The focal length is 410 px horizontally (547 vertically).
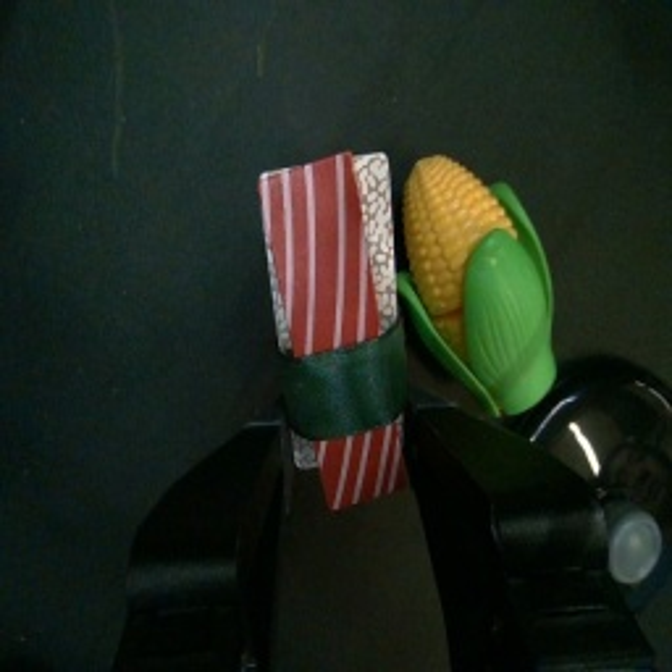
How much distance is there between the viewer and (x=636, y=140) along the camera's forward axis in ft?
0.572

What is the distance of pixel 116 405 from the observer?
0.520ft

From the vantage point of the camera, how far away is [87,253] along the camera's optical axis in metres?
0.147

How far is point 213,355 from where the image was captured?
160mm

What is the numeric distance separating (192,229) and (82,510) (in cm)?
9.6

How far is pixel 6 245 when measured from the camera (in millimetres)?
143

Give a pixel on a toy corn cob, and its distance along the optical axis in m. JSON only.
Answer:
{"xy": [486, 276], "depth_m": 0.136}

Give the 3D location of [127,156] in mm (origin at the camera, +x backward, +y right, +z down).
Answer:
(-144, -74, -49)

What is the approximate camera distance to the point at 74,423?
157mm

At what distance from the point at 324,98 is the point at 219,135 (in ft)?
0.129

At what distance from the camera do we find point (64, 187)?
142 mm

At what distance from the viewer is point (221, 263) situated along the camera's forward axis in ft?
0.507

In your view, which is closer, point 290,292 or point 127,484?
point 290,292

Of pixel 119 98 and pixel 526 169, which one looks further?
pixel 526 169

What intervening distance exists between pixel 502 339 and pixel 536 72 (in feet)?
0.279

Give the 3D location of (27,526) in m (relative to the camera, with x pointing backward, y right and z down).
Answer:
(-0.161, -0.123, 0.055)

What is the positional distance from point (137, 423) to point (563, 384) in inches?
7.29

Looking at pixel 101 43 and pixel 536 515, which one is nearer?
pixel 536 515

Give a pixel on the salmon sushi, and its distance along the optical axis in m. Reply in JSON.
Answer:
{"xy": [337, 276], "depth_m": 0.104}
